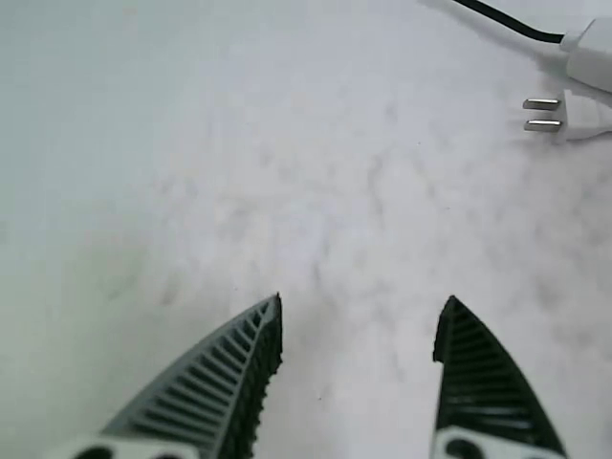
The range from the camera to the loose two-prong plug located at [564, 104] is 20.6 cm.
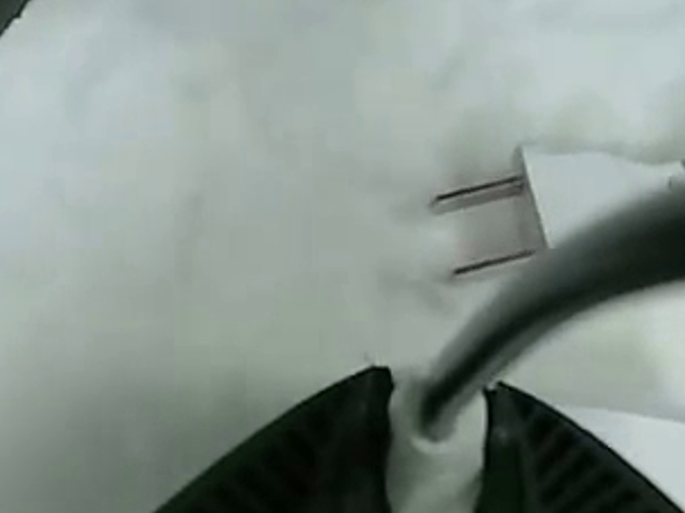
The range from the camera to the white corded connector located at [426, 484] is 12.4 cm.
